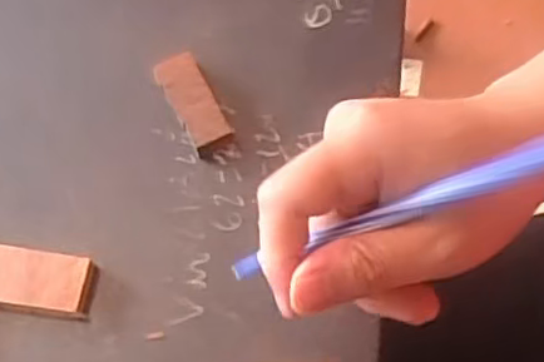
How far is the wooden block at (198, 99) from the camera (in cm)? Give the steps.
Edges: (165, 58), (219, 153)
Real size ≈ 5.6 cm
Apparent size = √((219 - 165)² + (153 - 58)²) = 109 px
Focal length ≈ 830 px
Depth = focal length × real size / apparent size = 830 × 5.6 / 109 = 42.6 cm
